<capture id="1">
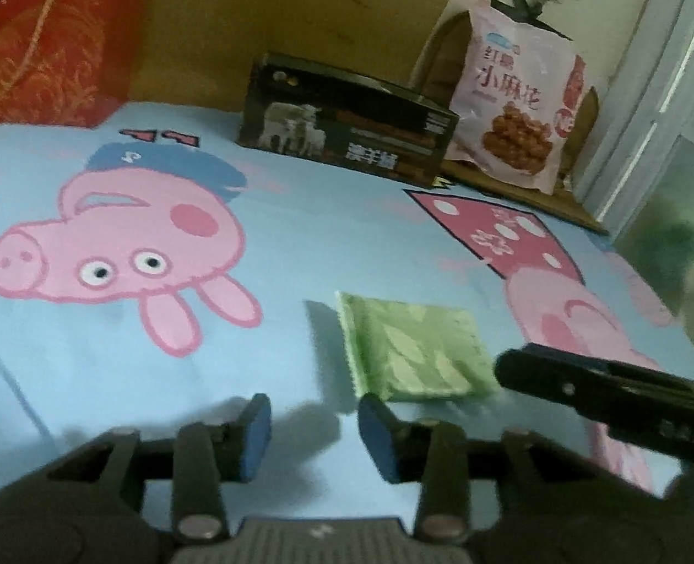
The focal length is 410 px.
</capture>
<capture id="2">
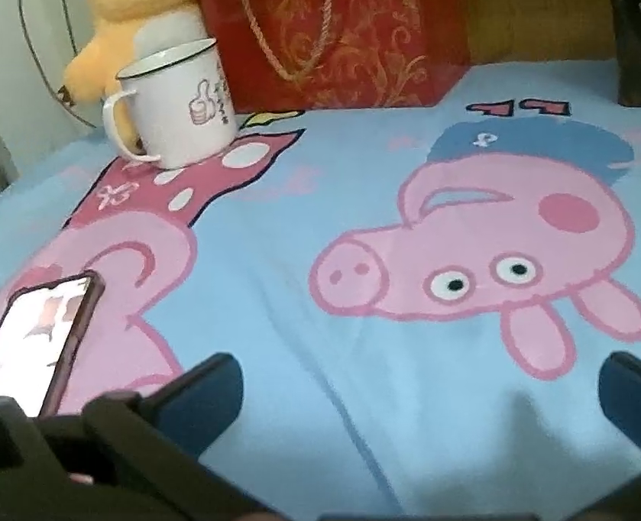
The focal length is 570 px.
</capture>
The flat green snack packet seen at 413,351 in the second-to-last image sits 19 centimeters from the camera.
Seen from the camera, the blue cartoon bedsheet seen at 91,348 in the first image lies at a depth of 15 centimeters.
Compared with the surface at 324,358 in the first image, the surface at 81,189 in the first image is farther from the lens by 4 centimeters.
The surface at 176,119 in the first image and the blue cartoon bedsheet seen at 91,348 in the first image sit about 30 centimeters from each other.
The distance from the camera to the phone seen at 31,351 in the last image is 29 centimeters.
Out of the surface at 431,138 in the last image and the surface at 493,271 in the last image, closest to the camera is the surface at 493,271 in the last image.
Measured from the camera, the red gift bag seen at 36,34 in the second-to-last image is 24 centimeters away.
